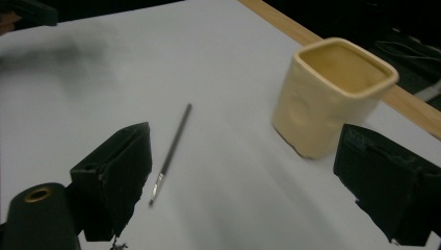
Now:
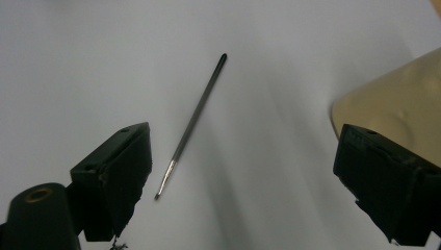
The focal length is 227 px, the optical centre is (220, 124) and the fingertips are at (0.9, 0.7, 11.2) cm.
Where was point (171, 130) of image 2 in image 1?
[157, 151]
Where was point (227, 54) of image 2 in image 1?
[191, 104]
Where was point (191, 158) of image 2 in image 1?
[176, 173]
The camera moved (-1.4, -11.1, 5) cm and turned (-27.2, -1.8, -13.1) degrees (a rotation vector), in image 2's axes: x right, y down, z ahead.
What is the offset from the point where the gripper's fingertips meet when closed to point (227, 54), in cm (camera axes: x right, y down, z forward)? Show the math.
Same point in image 1: (191, 104)
Lens distortion: small
With the camera's turn undone = (191, 104) rotated by (27.2, 1.8, 13.1) degrees = (214, -25)
Shift in y = -25 - 54 = -79 px
Pixels from centre = -25 - 124 = -149 px
Depth = (focal length * move down - pixels from centre * move ahead) / shift = (227 * (-11.1) - (-149) * 5) / (-79) = (-2519.7 - (-745)) / (-79) = -1774.7 / (-79) = 22.5 cm
Right of the camera = (x - centre x) * depth / focal length = (227 - 220) * 22.5 / 227 = 0.7 cm
Down from the camera = (y - centre y) * depth / focal length = (54 - 124) * 22.5 / 227 = -6.9 cm
From the fingertips = (right, down, depth) - fingertips = (0.7, -6.9, 22.5) - (0.9, 0.7, 11.2) = (-0.2, -7.6, 11.3) cm
Between the fingers? no
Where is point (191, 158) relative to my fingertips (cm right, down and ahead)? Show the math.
Same point in image 1: (176, 173)
Lens distortion: small
With the camera's turn undone = (176, 173) rotated by (27.2, 1.8, 13.1) degrees = (185, 53)
Shift in y = 53 - 158 = -105 px
Pixels from centre = 53 - 124 = -71 px
Depth = (focal length * move down - pixels from centre * move ahead) / shift = (227 * (-11.1) - (-71) * 5) / (-105) = (-2519.7 - (-355)) / (-105) = -2164.7 / (-105) = 20.6 cm
Right of the camera = (x - centre x) * depth / focal length = (191 - 220) * 20.6 / 227 = -2.6 cm
Down from the camera = (y - centre y) * depth / focal length = (158 - 124) * 20.6 / 227 = 3.1 cm
From the fingertips = (right, down, depth) - fingertips = (-2.6, 3.1, 20.6) - (0.9, 0.7, 11.2) = (-3.5, 2.4, 9.4) cm
Between the fingers? no
